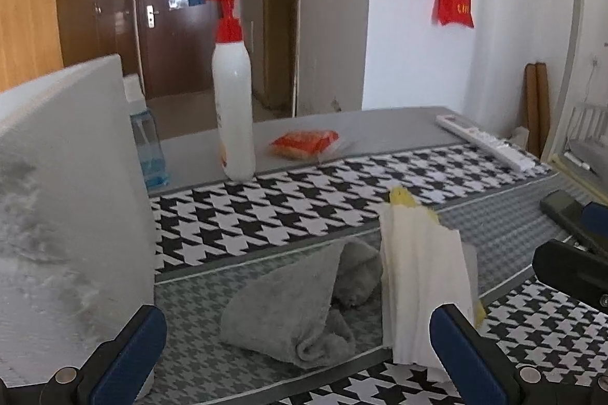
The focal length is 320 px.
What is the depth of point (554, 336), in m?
0.17
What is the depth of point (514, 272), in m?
0.23
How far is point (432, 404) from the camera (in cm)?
14.9
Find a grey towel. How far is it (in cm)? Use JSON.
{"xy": [284, 317], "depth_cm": 16.1}
